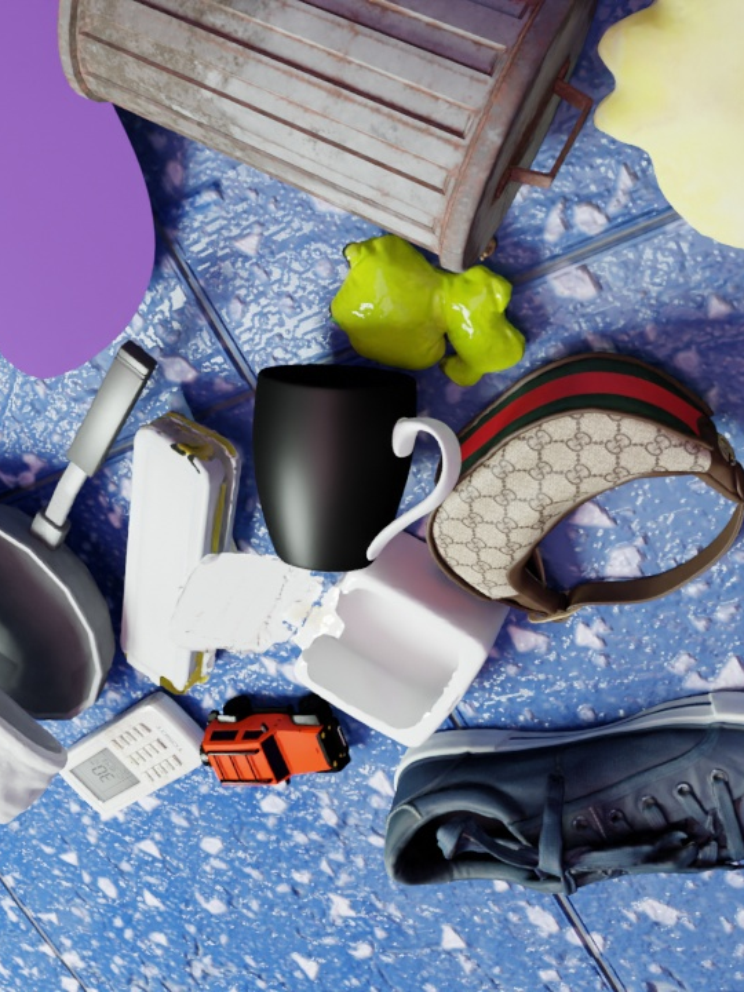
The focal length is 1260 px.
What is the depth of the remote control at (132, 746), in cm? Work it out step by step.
Edge pixels: (78, 794), (192, 718)
Real span parallel to the image plane ≈ 10.1 cm
Span in pixels = √((192 - 78)² + (794 - 718)²) = 137 px
Distance = focal length · real span / span in pixels = 1260 · 10.1 / 137 = 92.9 cm
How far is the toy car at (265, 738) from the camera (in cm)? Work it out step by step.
Edge pixels: (200, 749), (348, 745)
Real span parallel to the image plane ≈ 9.9 cm
Span in pixels = √((348 - 200)² + (749 - 745)²) = 148 px
Distance = focal length · real span / span in pixels = 1260 · 9.9 / 148 = 84.3 cm
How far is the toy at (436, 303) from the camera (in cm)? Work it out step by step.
Edge pixels: (340, 287), (524, 350)
Real span parallel to the image plane ≈ 9.9 cm
Span in pixels = √((524 - 340)² + (350 - 287)²) = 194 px
Distance = focal length · real span / span in pixels = 1260 · 9.9 / 194 = 64.3 cm
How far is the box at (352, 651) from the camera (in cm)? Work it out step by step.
Edge pixels: (204, 559), (472, 681)
Real span parallel to the image plane ≈ 17.4 cm
Span in pixels = √((472 - 204)² + (681 - 559)²) = 294 px
Distance = focal length · real span / span in pixels = 1260 · 17.4 / 294 = 74.6 cm
